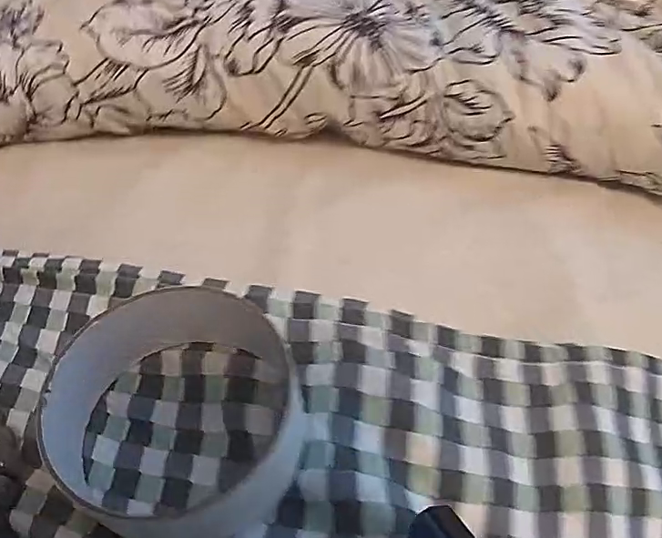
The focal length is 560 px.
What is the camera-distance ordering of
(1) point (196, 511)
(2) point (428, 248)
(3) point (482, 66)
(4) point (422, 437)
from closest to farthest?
(1) point (196, 511), (4) point (422, 437), (2) point (428, 248), (3) point (482, 66)

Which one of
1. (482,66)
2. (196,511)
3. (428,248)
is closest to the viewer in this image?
(196,511)

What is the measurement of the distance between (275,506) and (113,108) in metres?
0.239

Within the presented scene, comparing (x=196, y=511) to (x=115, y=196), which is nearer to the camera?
(x=196, y=511)

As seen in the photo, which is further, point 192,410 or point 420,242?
point 420,242

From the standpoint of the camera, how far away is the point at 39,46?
28.3 cm

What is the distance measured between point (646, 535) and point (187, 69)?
300 mm

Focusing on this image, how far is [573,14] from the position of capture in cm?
30.5

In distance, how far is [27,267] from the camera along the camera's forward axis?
0.746ft

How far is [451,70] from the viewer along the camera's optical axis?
0.287m

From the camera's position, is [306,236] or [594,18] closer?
[306,236]

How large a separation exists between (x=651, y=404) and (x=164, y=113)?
28.1 centimetres

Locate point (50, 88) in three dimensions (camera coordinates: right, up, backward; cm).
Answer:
(-15.5, 11.1, -28.6)

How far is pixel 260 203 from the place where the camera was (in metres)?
0.283

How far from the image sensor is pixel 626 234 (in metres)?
0.290

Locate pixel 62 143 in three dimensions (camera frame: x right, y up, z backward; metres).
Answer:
(-0.164, 0.084, -0.320)

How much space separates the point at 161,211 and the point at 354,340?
0.422 feet

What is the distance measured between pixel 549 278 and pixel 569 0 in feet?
0.647

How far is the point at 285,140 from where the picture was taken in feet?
1.072

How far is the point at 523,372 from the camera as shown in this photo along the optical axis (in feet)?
0.672

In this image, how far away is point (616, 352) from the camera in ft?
0.679

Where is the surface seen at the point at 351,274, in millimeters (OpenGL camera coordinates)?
(9, -2, -250)

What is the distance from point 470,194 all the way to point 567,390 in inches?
5.27
